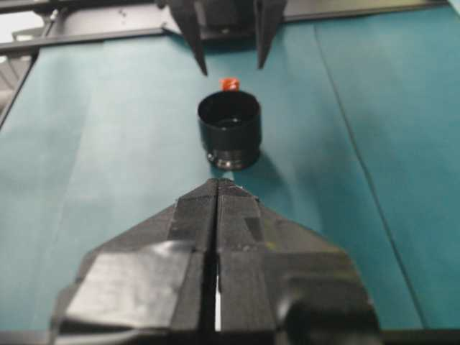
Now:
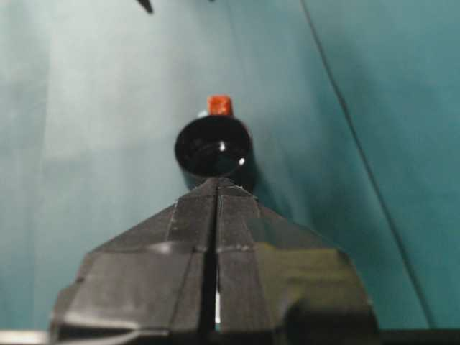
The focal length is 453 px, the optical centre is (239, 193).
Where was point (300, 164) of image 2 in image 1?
[323, 229]
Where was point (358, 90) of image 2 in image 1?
[384, 166]
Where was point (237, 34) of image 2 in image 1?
[269, 107]
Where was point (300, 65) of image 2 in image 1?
[328, 138]
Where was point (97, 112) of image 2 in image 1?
[125, 162]
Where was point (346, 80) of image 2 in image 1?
[373, 156]
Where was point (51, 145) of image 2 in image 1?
[75, 188]
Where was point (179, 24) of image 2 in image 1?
hidden
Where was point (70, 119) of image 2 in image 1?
[97, 166]
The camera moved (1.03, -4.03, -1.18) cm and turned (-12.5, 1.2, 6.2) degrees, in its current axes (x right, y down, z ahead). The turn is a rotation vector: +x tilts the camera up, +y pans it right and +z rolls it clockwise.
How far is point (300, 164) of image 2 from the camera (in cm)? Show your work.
Same point in image 1: (323, 229)
Lens distortion: small
Corrected for the turn = (323, 229) rotated by (12.5, -1.2, -6.2) degrees = (312, 121)
Parallax in y = 121 - 164 = -43 px
Pixels from centre = 121 - 193 = -72 px
Depth = (focal length * move down - pixels from centre * move ahead) / parallax = (453 * (-4.03) - (-72) * (-1.18)) / (-43) = (-1825.59 - 84.96) / (-43) = -1910.55 / (-43) = 44.4 cm
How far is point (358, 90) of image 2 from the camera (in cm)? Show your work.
Same point in image 1: (384, 166)
Lens distortion: small
Corrected for the turn = (384, 166) rotated by (12.5, -1.2, -6.2) degrees = (370, 49)
Parallax in y = 49 - 90 = -41 px
Pixels from centre = 49 - 193 = -144 px
Depth = (focal length * move down - pixels from centre * move ahead) / parallax = (453 * (-4.03) - (-144) * (-1.18)) / (-41) = (-1825.59 - 169.92) / (-41) = -1995.51 / (-41) = 48.7 cm
